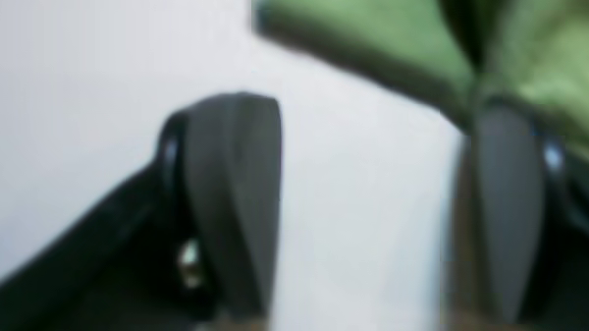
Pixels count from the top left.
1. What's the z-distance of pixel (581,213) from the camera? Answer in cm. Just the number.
7.4
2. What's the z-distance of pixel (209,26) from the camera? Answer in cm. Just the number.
13.4
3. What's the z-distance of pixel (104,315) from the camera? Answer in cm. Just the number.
7.3
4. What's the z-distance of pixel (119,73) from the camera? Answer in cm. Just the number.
13.5
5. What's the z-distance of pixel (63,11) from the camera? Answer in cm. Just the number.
13.6
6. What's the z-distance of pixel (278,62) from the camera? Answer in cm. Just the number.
13.2
